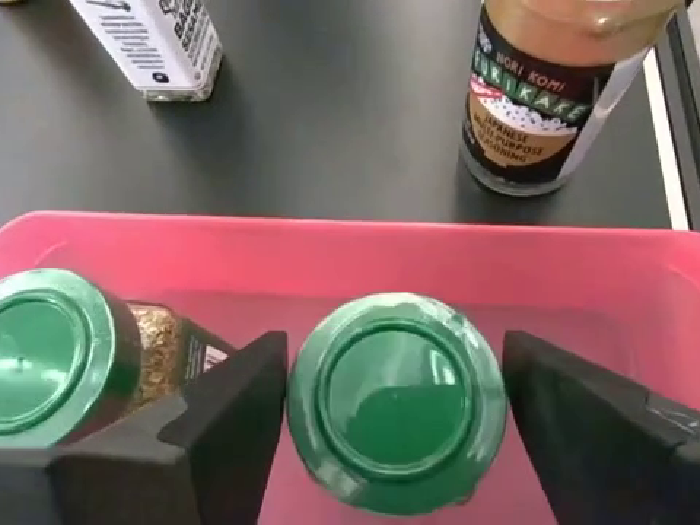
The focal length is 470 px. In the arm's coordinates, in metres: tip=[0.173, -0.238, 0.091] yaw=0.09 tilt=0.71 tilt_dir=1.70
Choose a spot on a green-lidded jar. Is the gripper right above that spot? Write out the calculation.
Green-lidded jar: pixel (397, 397)
Spot straight below the gripper: (397, 349)
Offset right in the image ~ -0.001 m
Offset up in the image ~ -0.013 m
Image right, in the arm's axes = (cos(yaw), sin(yaw)) = (cos(0.09), sin(0.09)) = (0.996, 0.090)
Image up, in the arm's axes = (-sin(yaw), cos(yaw)) = (-0.090, 0.996)
Move = offset right * image right + offset up * image up = -0.001 * (0.996, 0.090) + (-0.013) * (-0.090, 0.996) = (0.000, -0.013) m
Target = tip + move = (0.173, -0.238) + (0.000, -0.013) = (0.173, -0.251) m
Distance to move = sqrt(0.000**2 + (-0.013)**2) = 0.013 m
Lined up (within 0.02 m)? 0.013 < 0.02, so yes
